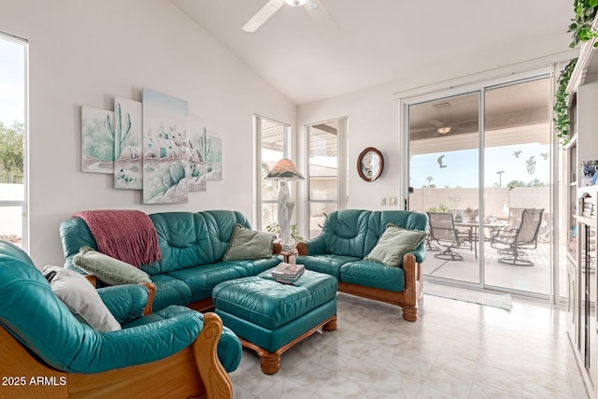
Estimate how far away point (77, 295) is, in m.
1.139
